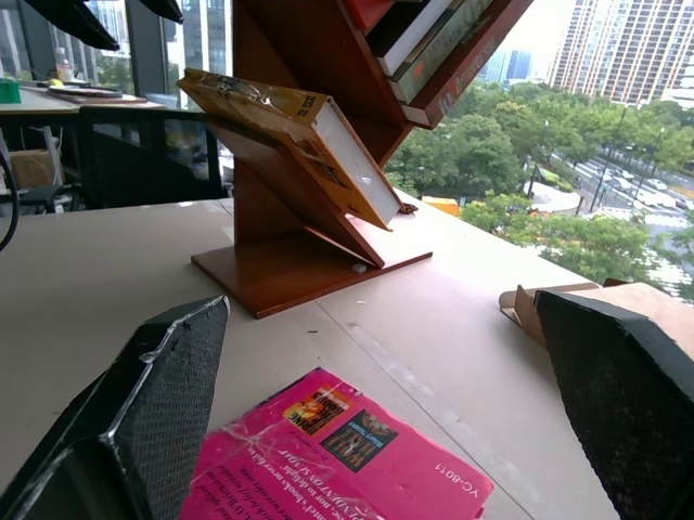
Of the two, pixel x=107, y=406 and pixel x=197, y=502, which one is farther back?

Pixel x=197, y=502

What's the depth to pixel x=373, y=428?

29.0 cm

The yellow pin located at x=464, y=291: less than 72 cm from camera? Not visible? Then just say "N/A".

N/A

